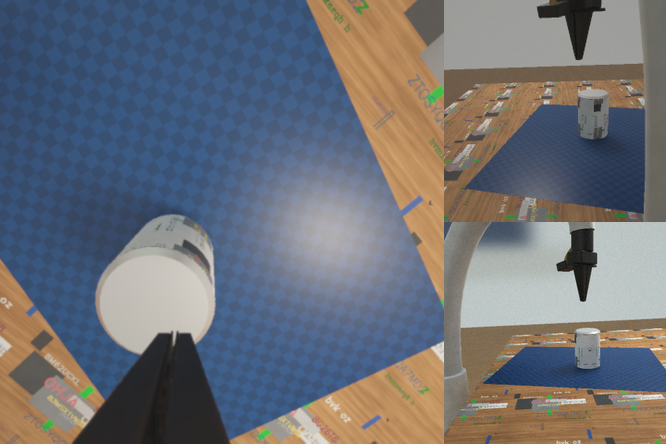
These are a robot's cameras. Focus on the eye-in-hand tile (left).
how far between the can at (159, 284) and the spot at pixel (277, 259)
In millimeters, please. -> 147 mm
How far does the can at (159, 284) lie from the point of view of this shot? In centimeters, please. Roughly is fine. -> 18 cm
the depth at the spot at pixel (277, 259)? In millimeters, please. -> 300 mm
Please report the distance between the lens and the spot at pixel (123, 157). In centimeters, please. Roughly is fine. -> 27 cm
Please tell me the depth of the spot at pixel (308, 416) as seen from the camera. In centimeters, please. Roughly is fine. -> 34 cm
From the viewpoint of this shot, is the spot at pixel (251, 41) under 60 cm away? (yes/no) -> yes
